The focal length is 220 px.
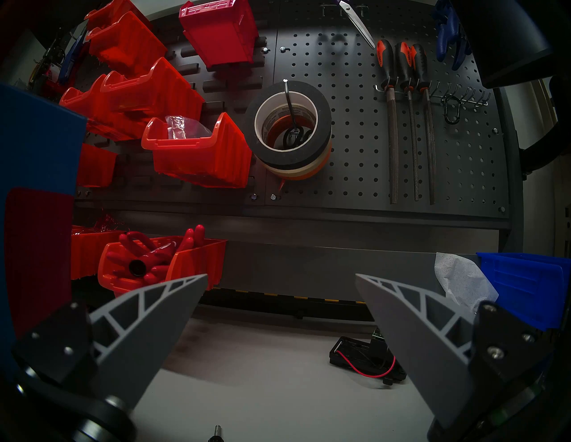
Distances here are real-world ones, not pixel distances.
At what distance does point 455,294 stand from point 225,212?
0.405 meters

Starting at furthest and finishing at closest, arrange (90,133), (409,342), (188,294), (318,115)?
1. (90,133)
2. (318,115)
3. (188,294)
4. (409,342)

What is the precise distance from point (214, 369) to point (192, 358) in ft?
0.137

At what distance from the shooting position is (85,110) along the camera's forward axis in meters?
0.289

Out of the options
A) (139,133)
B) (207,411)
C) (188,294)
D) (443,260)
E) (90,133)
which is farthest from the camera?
(90,133)

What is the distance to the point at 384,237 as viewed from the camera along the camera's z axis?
37.0 centimetres

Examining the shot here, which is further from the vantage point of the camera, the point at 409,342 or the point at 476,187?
the point at 476,187

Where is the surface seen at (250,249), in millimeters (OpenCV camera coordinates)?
(-51, 50, 357)

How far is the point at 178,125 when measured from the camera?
0.282 m

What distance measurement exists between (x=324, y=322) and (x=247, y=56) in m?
0.540

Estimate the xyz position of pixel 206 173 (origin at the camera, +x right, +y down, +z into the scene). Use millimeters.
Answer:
(-92, -57, 263)

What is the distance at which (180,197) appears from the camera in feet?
1.358

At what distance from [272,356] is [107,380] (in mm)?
294

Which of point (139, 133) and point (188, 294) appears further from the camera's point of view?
point (139, 133)

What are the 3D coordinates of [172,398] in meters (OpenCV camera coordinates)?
(-0.116, 0.190, 0.193)

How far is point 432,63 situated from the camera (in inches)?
13.88

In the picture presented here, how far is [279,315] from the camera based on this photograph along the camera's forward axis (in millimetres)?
445

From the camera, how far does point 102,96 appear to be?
0.295 meters

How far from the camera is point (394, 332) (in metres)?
0.077

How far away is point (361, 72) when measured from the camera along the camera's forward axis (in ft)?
1.229

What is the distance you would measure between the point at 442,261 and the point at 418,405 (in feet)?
0.685

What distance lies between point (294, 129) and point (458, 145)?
0.297 metres
